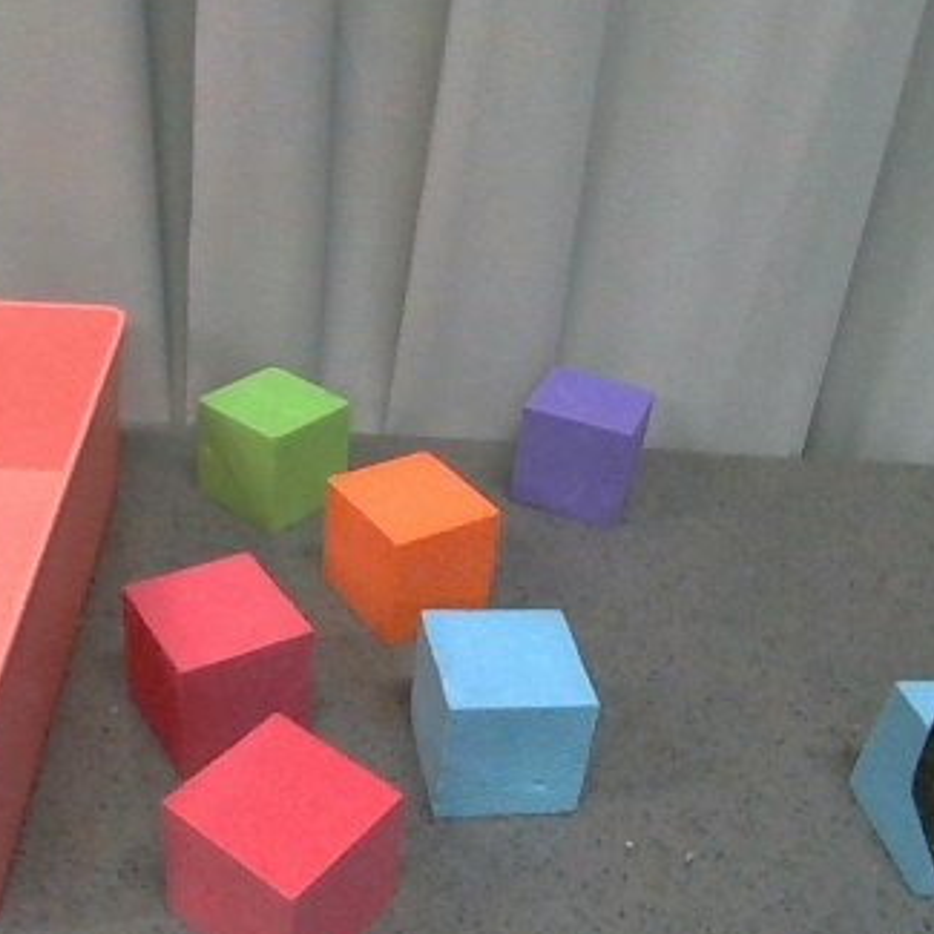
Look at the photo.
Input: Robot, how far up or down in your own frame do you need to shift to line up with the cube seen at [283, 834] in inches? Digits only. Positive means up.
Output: -8.2
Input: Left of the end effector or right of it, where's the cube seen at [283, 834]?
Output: left
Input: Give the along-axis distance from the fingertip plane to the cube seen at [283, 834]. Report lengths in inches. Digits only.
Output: 7.8
